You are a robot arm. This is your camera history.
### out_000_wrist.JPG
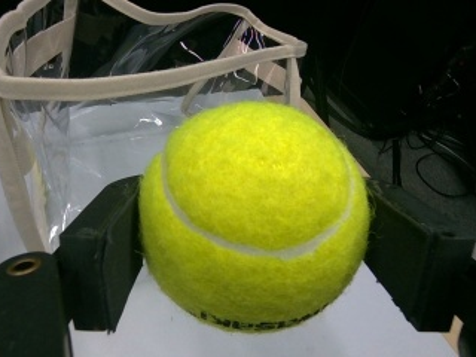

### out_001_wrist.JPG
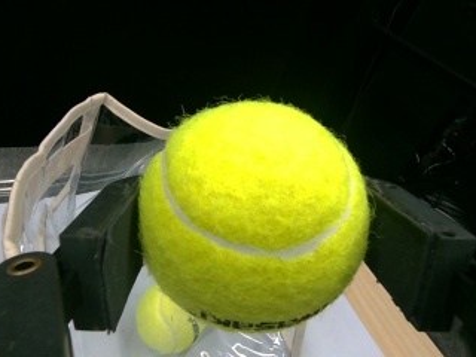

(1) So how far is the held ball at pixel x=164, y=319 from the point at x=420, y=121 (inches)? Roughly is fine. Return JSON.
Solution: {"estimate_in": 56}
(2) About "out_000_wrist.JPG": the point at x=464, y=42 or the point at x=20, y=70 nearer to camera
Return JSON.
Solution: {"estimate": "point at x=20, y=70"}
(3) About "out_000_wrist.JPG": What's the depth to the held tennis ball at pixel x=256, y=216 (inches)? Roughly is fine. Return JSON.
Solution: {"estimate_in": 2}
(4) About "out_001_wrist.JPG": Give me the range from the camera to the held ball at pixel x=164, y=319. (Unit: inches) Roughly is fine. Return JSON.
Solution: {"estimate_in": 11}
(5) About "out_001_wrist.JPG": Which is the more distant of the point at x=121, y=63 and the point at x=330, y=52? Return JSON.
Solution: {"estimate": "point at x=330, y=52"}
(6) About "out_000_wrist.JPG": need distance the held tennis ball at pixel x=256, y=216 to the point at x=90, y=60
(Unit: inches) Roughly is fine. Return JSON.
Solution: {"estimate_in": 13}
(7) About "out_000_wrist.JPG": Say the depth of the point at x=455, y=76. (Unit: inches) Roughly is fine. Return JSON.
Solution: {"estimate_in": 63}
